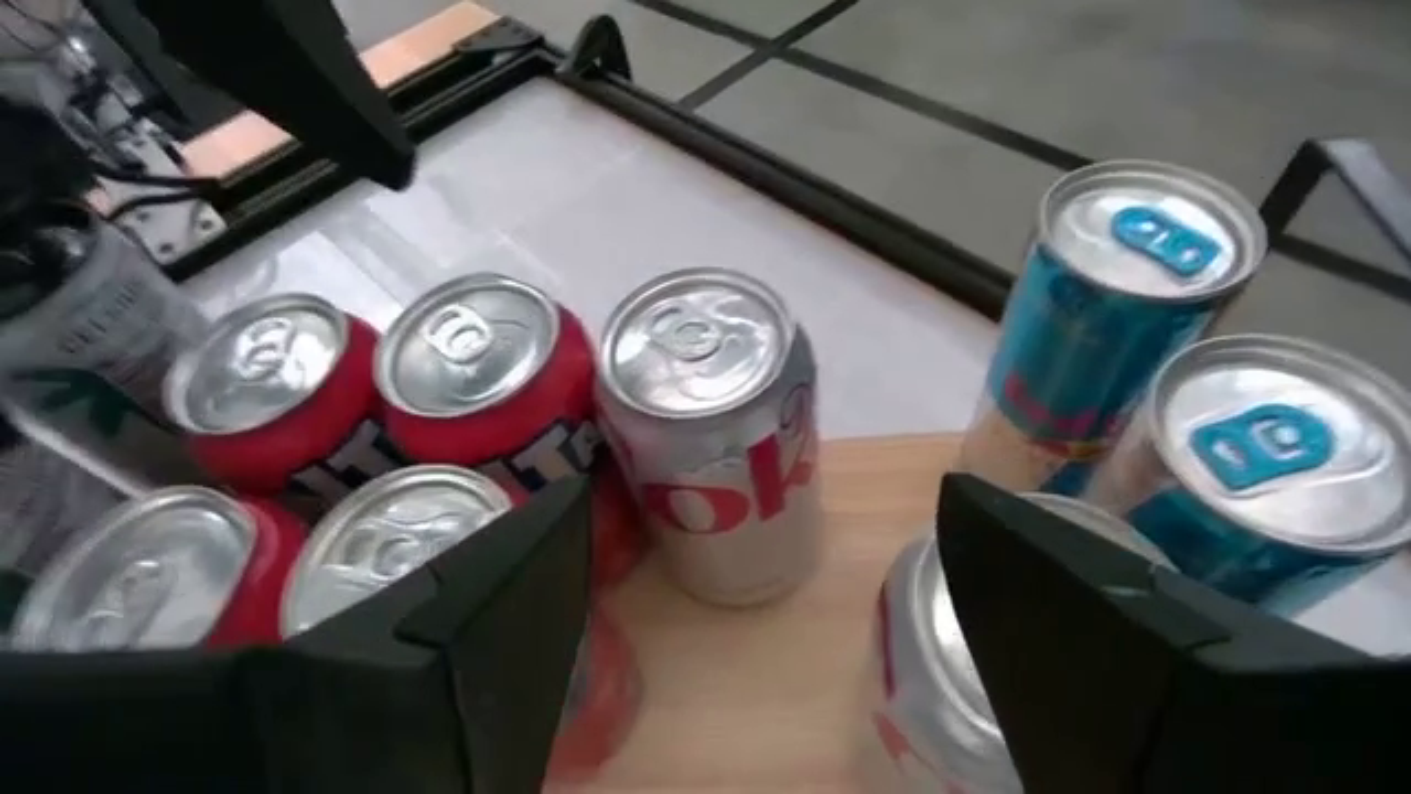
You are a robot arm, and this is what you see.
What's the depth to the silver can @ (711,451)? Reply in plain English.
Roughly 7.4 in.

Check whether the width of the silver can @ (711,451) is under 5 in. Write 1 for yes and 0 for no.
1

